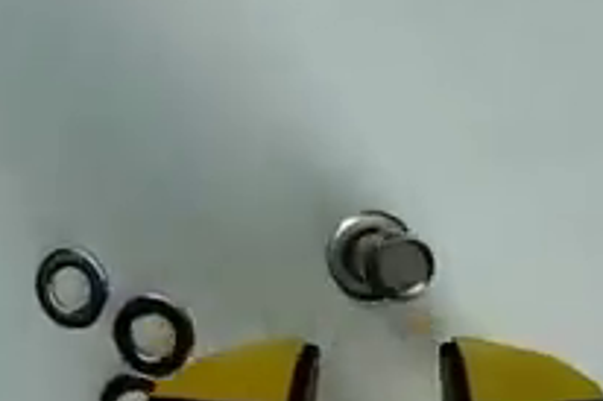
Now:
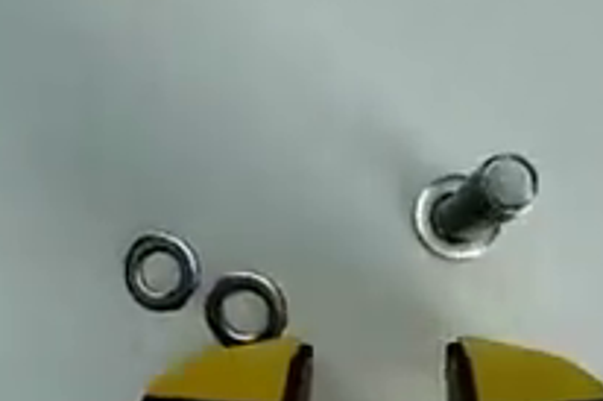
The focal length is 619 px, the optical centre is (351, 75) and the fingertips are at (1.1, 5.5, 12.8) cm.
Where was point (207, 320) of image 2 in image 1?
[116, 340]
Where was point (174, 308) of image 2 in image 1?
[83, 326]
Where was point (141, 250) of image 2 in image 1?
[53, 263]
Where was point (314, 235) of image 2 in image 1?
[221, 256]
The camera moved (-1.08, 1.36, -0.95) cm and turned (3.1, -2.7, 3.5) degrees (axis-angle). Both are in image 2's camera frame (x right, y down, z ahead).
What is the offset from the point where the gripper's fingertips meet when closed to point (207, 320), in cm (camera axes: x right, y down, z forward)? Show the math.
Same point in image 1: (116, 340)
Lens distortion: too large to triangulate
Estimated depth ≈ 13.7 cm
Right of the camera ≈ -3.5 cm
Down from the camera ≈ 5.9 cm
Offset = (right, down, depth) − fingertips = (-3.5, 5.9, 13.7) − (1.1, 5.5, 12.8) = (-4.6, 0.4, 0.9) cm
Between the fingers? maybe
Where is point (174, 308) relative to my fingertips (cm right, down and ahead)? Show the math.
Same point in image 1: (83, 326)
Lens distortion: too large to triangulate
Estimated depth ≈ 13.8 cm
Right of the camera ≈ -4.3 cm
Down from the camera ≈ 5.7 cm
Offset = (right, down, depth) − fingertips = (-4.3, 5.7, 13.8) − (1.1, 5.5, 12.8) = (-5.4, 0.2, 1.0) cm
Between the fingers? no
